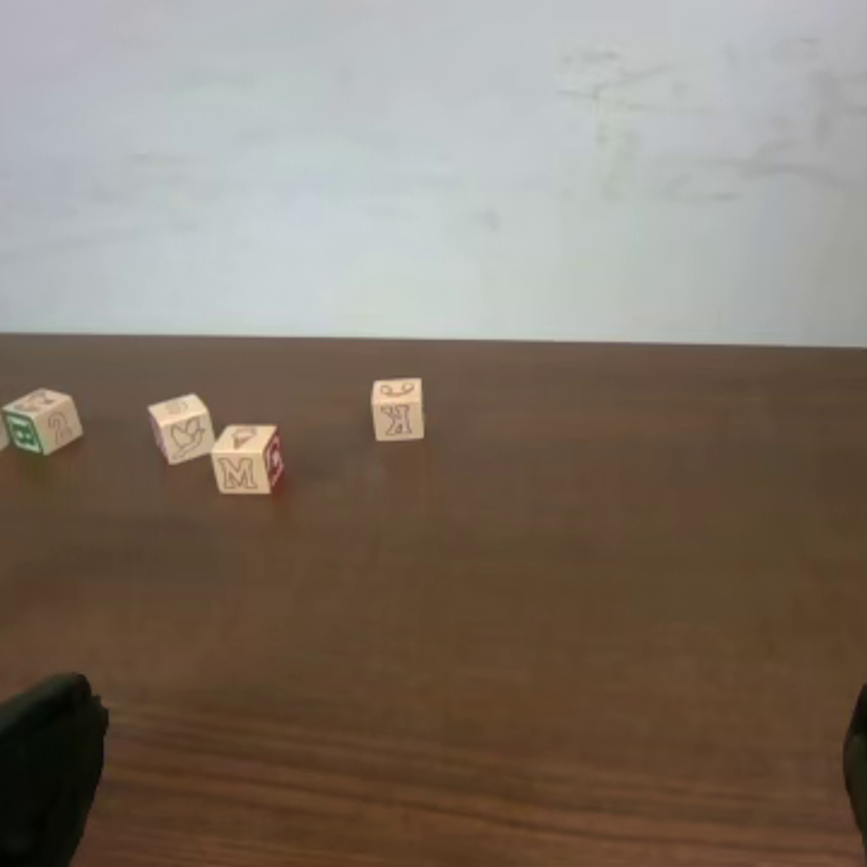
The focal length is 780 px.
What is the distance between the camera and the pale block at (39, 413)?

Approximately 48.8cm.

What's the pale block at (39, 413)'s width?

Best guess: 4.4cm.

